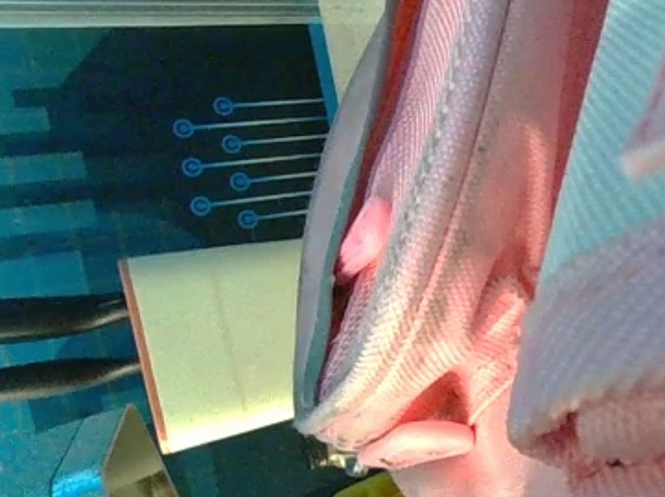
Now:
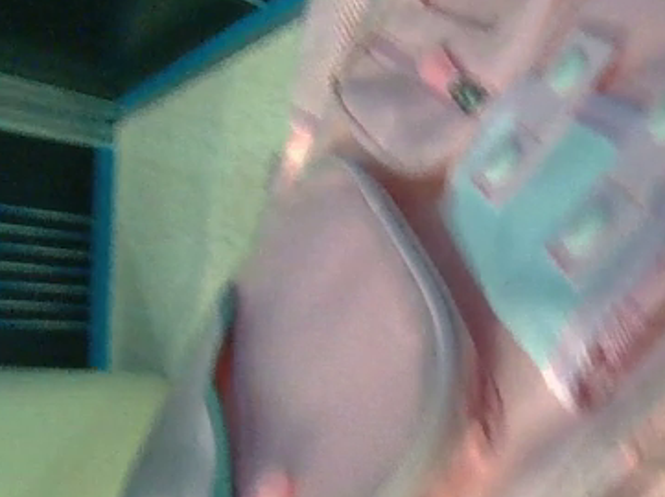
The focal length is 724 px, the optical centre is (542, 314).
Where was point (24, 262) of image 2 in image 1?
[275, 155]
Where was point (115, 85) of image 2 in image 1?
out of view
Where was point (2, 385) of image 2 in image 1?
[265, 258]
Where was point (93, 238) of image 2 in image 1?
[327, 117]
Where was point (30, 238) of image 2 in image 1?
[274, 131]
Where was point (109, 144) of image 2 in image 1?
[317, 17]
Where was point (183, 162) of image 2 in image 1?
out of view
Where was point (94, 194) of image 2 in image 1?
[318, 74]
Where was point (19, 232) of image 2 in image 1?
[263, 127]
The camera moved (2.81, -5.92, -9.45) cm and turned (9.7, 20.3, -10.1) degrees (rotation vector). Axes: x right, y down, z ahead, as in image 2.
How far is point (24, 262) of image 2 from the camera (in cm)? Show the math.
Match in image 1: (275, 155)
Lens distortion: too large to triangulate
Depth by eye ≈ 69.0 cm
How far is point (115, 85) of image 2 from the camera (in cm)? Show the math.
Match in image 1: out of view, so can't triangulate
Depth by eye ≈ 68.9 cm
